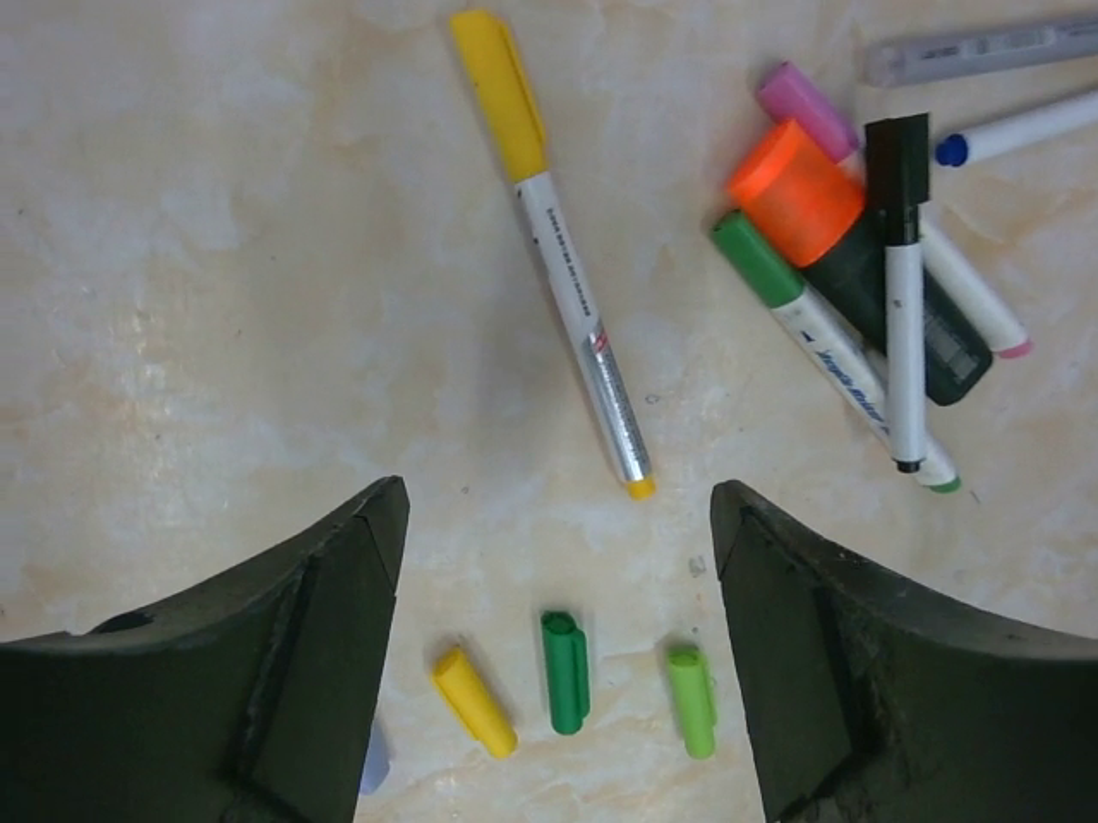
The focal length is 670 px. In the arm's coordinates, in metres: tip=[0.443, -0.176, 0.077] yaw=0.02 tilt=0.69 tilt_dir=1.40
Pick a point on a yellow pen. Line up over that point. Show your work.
Yellow pen: at (577, 307)
Spot straight below the gripper: (534, 438)
Offset right in the picture ≈ 0.011 m
Offset up in the picture ≈ 0.040 m
Picture right, in the arm's axes = (cos(yaw), sin(yaw)) = (cos(0.02), sin(0.02)) = (1.000, 0.020)
Picture up, in the arm's axes = (-sin(yaw), cos(yaw)) = (-0.020, 1.000)
Move = offset right × picture right + offset up × picture up = 0.011 × (1.000, 0.020) + 0.040 × (-0.020, 1.000) = (0.010, 0.040) m
Goal = tip + move = (0.443, -0.176) + (0.010, 0.040) = (0.453, -0.136) m
Distance to move = √(0.010² + 0.040²) = 0.041 m
Lined up before the move (within 0.02 m)? 0.041 ≥ 0.02, so no
